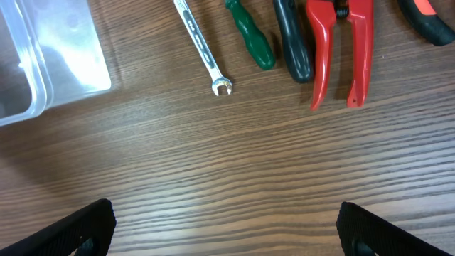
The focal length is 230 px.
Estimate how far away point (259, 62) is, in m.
0.208
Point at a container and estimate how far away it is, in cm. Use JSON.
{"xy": [54, 74], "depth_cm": 26.1}
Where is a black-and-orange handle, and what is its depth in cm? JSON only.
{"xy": [417, 10], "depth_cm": 17.8}
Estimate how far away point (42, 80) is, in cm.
26.5
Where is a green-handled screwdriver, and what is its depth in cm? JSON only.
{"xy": [258, 45], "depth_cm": 20.2}
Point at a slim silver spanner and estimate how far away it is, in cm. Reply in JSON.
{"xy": [222, 81], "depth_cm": 22.5}
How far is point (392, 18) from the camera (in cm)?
19.6
